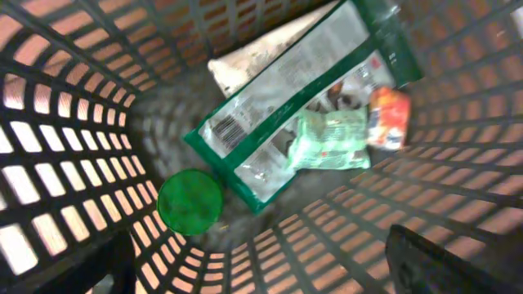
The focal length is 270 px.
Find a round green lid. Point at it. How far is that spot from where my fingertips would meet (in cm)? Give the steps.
Where the fingertips would meet: at (259, 241), depth ≈ 9.5 cm
Round green lid: at (189, 201), depth ≈ 26.8 cm
Ahead = object depth − fingertip depth = 26.8 − 9.5 = 17.3 cm
Right of the fingertips ≈ -7.2 cm
Down from the fingertips ≈ 2.1 cm
Straight-line distance = √(ahead² + right² + down²) = √(17.3² + (-7.2)² + 2.1²) = 18.9 cm
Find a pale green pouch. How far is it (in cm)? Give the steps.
Position in the image: (331, 140)
Edges: (326, 112), (329, 169)
Size in the image = √((329 − 326)² + (169 − 112)²) = 57 px
Actual size ≈ 7.2 cm
Distance from the camera = focal length × actual size / size in the image = 270 × 7.2 / 57 = 34.1 cm
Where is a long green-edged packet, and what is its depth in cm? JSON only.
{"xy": [302, 98], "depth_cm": 34.1}
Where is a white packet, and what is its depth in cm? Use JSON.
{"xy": [261, 52], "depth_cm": 33.1}
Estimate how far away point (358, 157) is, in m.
0.341
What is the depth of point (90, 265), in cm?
7.1
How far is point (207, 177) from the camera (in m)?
0.270
